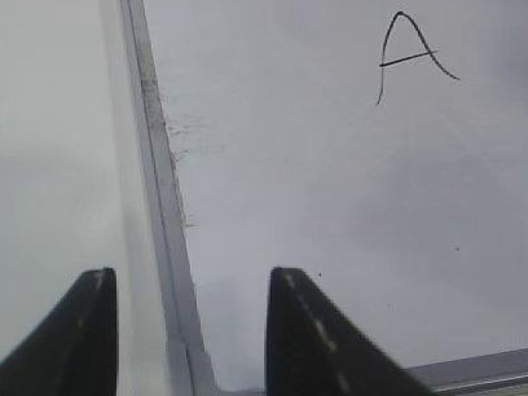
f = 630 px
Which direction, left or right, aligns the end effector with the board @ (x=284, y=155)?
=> Right, that's it.
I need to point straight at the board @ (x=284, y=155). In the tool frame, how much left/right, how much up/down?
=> Move the gripper 0.057 m right and 0.067 m down.
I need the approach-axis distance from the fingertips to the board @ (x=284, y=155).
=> Around 0.248 m to go.
